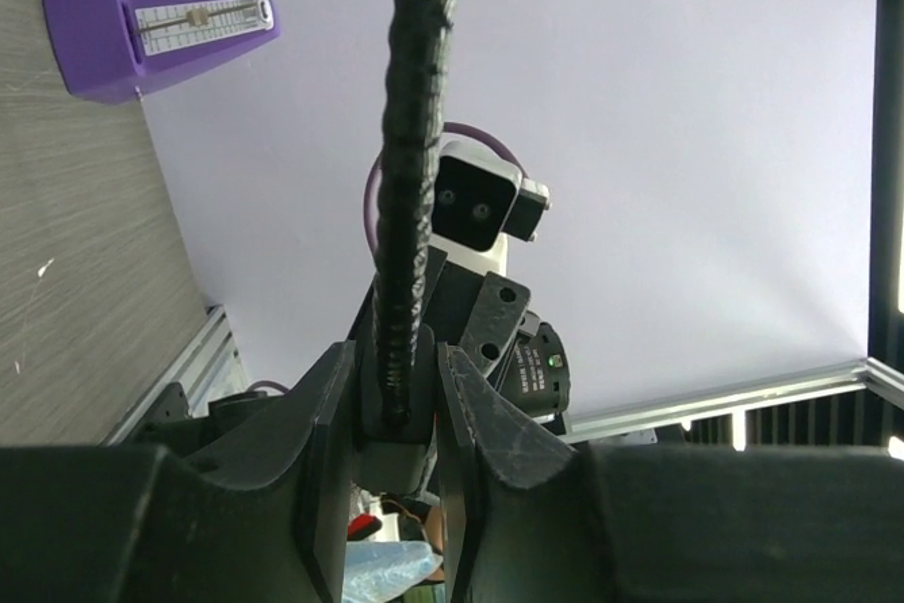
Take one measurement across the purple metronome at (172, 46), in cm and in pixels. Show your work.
True size ≈ 18.6 cm
Edges: (52, 46), (257, 46)
Size in pixels = 257 - 52 = 205 px
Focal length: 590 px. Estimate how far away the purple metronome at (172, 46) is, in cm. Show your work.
Distance from the camera = focal length · true size / size in pixels = 590 · 18.6 / 205 = 53.5 cm
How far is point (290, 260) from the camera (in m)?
0.810
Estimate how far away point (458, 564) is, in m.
0.089
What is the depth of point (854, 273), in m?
0.848
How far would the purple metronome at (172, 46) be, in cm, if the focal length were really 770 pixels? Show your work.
Distance from the camera = focal length · true size / size in pixels = 770 · 18.6 / 205 = 69.9 cm
